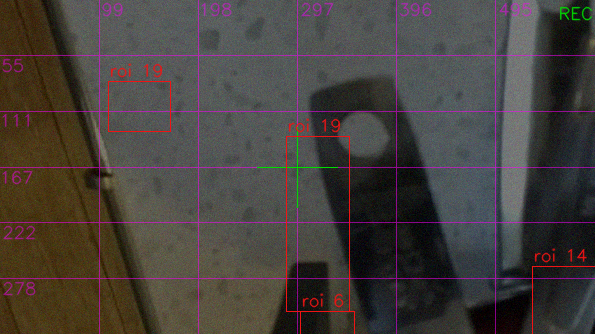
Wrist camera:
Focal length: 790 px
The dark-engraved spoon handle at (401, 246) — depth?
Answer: Roughly 15.7 cm
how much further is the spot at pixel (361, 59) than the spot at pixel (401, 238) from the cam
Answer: Roughly 3.0 cm
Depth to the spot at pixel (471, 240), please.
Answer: Roughly 19.6 cm
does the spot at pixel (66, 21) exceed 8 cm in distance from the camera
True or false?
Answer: True
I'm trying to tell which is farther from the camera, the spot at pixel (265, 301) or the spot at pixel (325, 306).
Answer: The spot at pixel (265, 301)
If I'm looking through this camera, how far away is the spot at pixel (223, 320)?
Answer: Roughly 19.7 cm
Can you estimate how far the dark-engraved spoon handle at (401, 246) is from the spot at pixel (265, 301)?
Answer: Roughly 5.2 cm
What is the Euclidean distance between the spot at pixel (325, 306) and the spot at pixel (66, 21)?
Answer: Roughly 8.9 cm
